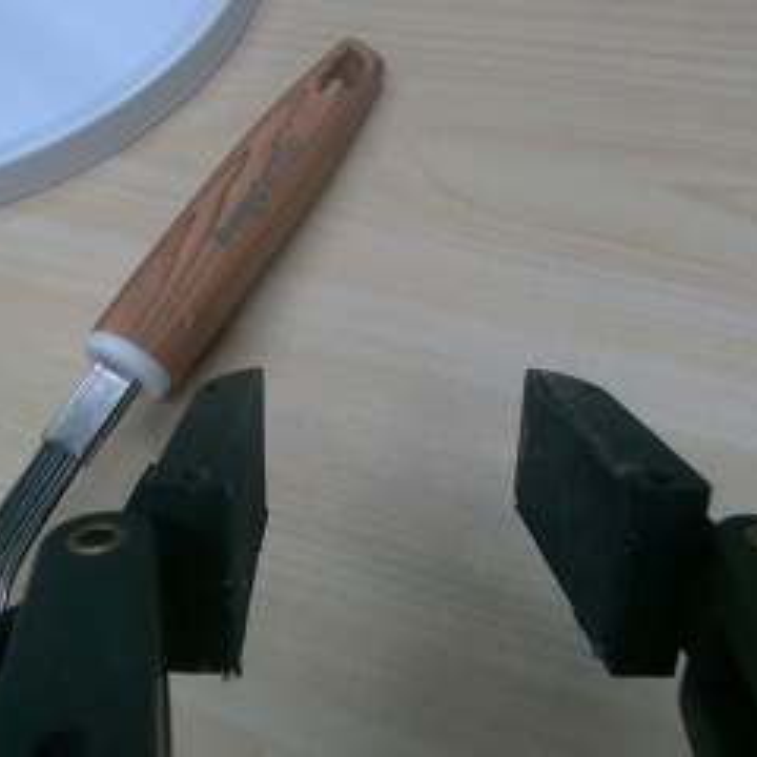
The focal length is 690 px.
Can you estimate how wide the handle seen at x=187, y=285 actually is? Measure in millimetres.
Approx. 22 mm
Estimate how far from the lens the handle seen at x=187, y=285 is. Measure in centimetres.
Approx. 15.1 cm
